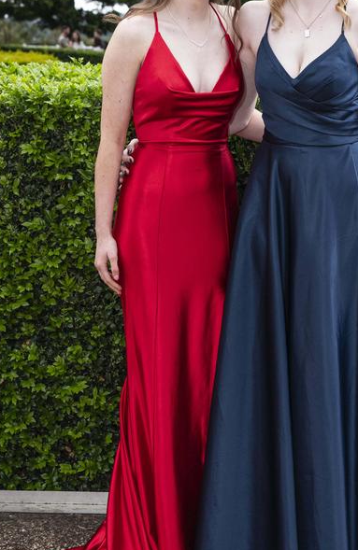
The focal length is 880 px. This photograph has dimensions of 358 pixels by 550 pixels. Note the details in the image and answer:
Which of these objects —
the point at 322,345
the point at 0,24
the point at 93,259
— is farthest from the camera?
the point at 0,24

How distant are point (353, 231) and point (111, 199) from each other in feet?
2.96

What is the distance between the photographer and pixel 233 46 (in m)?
3.23

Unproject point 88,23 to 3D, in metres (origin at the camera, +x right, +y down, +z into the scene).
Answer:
(-2.87, -7.97, 27.69)

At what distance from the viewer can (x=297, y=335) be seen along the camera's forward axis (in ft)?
10.3

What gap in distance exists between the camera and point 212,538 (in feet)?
10.7

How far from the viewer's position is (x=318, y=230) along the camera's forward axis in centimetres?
310

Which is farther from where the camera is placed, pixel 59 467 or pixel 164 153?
pixel 59 467

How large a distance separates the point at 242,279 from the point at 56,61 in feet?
6.03

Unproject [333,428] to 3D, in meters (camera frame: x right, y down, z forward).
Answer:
(0.55, 0.54, 3.11)

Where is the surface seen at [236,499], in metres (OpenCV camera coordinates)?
(0.22, 0.83, 3.27)

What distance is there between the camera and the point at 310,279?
3107mm

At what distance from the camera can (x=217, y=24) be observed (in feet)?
10.7

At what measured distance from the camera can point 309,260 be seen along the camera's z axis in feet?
10.2

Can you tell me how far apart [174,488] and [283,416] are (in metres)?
0.51

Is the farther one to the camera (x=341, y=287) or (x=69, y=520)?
(x=69, y=520)

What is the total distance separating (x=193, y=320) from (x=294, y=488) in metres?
0.71

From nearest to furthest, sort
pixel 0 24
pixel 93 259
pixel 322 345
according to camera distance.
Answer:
1. pixel 322 345
2. pixel 93 259
3. pixel 0 24

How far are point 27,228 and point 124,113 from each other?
3.02ft

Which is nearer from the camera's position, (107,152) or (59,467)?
(107,152)

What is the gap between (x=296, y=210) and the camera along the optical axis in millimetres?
3122

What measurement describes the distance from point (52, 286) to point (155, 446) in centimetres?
97

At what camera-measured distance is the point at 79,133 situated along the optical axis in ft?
12.3
